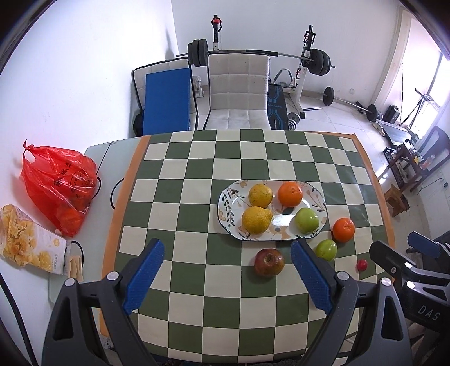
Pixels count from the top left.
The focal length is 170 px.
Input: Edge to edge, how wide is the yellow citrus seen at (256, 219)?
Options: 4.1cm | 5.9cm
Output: 5.9cm
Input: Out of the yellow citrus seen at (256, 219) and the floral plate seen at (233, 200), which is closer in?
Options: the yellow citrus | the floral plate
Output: the yellow citrus
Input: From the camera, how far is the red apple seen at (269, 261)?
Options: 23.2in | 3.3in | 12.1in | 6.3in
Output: 12.1in
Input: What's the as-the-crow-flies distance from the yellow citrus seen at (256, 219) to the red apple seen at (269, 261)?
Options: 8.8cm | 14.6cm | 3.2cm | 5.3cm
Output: 8.8cm
